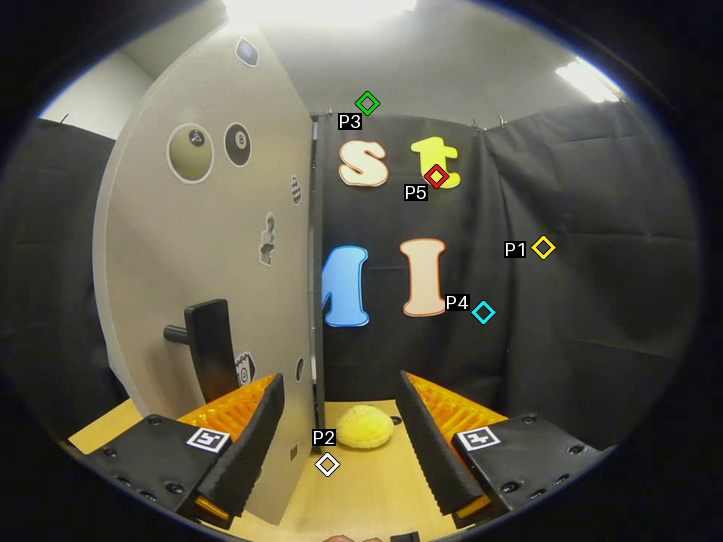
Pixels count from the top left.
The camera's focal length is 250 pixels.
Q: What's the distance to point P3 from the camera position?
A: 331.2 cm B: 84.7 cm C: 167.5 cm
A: B
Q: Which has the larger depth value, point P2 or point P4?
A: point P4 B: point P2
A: A
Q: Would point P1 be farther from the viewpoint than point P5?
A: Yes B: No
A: B
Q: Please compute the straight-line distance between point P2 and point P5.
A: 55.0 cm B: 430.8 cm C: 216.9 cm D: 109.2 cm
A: D
